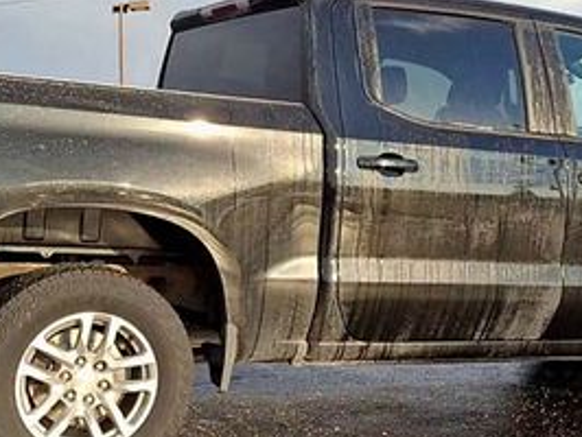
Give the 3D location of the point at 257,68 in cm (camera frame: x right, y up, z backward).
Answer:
(-15, 68, -413)

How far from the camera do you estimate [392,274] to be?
147 inches

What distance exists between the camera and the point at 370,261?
371 cm

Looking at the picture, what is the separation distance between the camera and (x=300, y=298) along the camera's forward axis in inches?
143

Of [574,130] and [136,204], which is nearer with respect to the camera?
[136,204]

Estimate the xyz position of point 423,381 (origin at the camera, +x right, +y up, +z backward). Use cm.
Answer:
(83, -102, -563)

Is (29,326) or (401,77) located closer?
(29,326)

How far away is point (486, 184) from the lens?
3.89 meters

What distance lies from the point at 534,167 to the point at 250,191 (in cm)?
133

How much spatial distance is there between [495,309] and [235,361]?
117cm

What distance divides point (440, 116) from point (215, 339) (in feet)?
4.48

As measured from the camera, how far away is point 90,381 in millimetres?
3308

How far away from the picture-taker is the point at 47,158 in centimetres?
321

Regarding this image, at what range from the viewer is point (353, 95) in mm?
3758

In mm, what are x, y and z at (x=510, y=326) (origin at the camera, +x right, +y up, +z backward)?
(974, -480, -3987)

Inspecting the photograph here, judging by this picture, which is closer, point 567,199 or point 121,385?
point 121,385

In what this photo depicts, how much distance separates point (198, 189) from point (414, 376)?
283 centimetres

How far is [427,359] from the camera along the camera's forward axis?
12.7 feet

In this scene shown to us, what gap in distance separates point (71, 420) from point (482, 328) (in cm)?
179

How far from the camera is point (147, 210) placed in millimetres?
3352

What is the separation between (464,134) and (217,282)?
1246 mm
